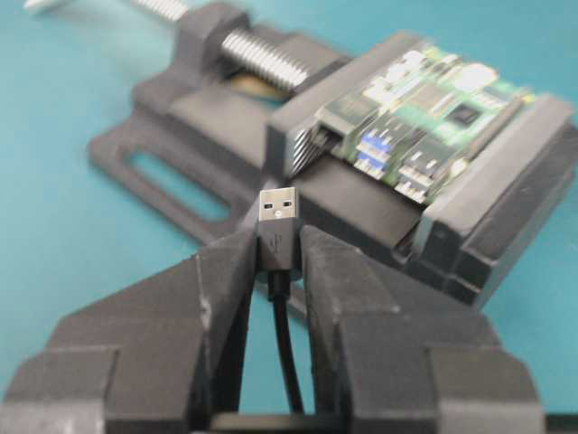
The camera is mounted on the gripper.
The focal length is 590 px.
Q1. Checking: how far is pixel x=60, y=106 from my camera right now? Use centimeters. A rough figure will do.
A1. Approximately 35 cm.

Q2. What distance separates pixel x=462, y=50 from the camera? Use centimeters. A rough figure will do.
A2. Maybe 37 cm.

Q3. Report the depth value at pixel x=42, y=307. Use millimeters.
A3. It's roughly 234 mm from the lens.

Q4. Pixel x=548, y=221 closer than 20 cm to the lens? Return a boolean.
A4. false

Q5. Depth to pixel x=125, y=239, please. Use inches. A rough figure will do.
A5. Pixel x=125, y=239 sits about 10 in away.

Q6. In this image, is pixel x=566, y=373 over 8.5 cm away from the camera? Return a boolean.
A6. true

